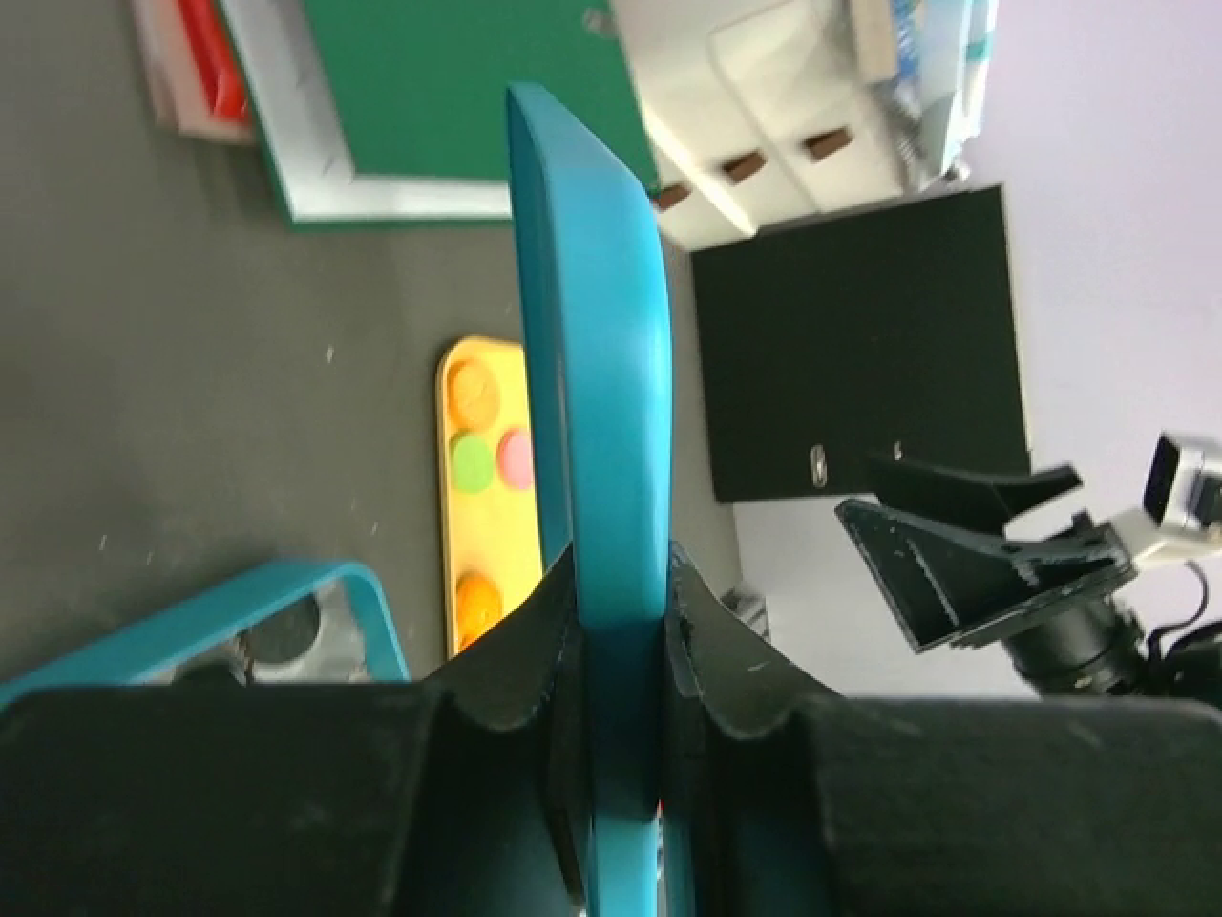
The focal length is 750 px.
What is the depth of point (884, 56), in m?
0.48
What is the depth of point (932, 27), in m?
0.50
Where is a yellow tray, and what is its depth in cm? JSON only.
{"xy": [489, 516], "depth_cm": 53.5}
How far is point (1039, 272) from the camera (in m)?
0.72
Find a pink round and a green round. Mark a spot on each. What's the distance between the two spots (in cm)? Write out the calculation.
Pink round: pixel (516, 459), depth ≈ 55.5 cm
Green round: pixel (472, 463), depth ≈ 51.3 cm
Offset in the image plane ≈ 2.5 cm
Depth offset = 55.5 − 51.3 = 4.2 cm
Straight-line distance = √(offset in the image plane² + depth offset²) = √(2.5² + 4.2²) = 4.9 cm
